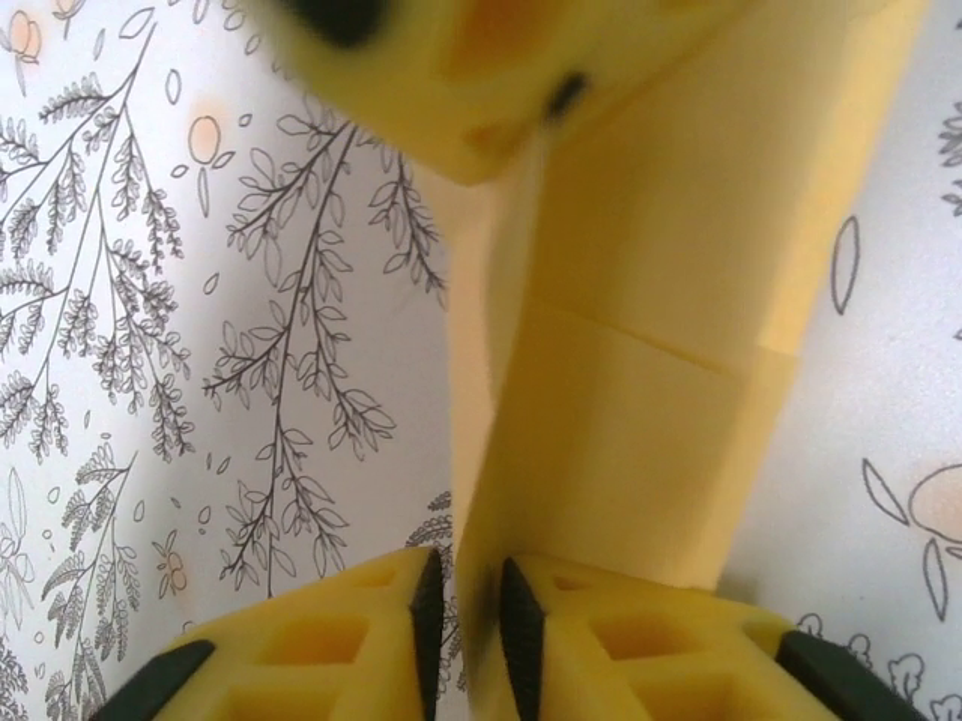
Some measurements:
Q1. Distance and direction, both horizontal and vertical, from the gripper's aim to the mustard-yellow paper at [639, 236]?
A1. right by 1.8 cm and up by 5.3 cm

Q2. Determine the axial distance between the fingertips and the mustard-yellow paper at [639, 236].
A2. 0.6 cm

